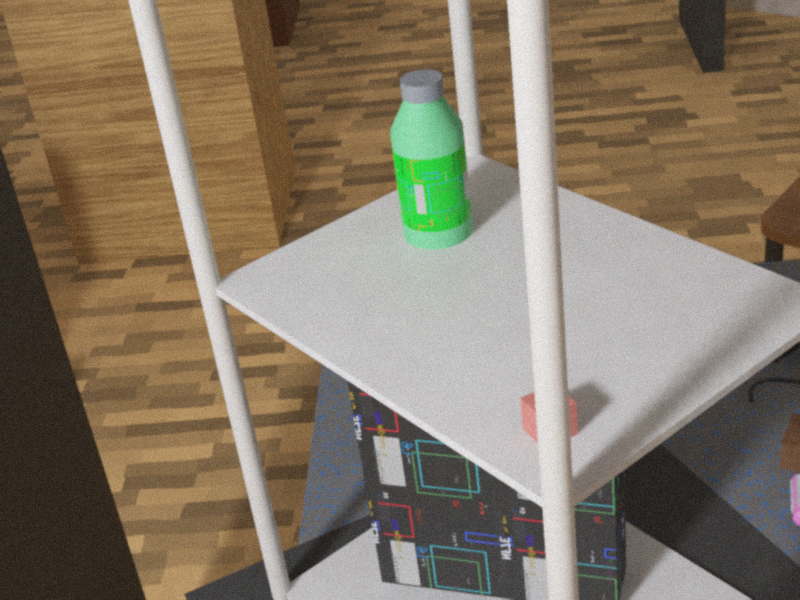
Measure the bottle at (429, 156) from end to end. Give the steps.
Real size ≈ 13.2 cm
Opposite edges: (419, 70), (441, 248)
Size in pixels = √((441 - 419)² + (248 - 70)²) = 179 px
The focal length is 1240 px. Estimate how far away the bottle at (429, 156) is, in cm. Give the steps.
Distance = focal length × real size / size in pixels = 1240 × 13.2 / 179 = 91.4 cm
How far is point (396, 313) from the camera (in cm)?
85.3
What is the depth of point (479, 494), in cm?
98.9
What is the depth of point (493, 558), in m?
1.025
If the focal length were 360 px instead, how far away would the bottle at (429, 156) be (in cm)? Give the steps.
Distance = focal length × real size / size in pixels = 360 × 13.2 / 179 = 26.5 cm
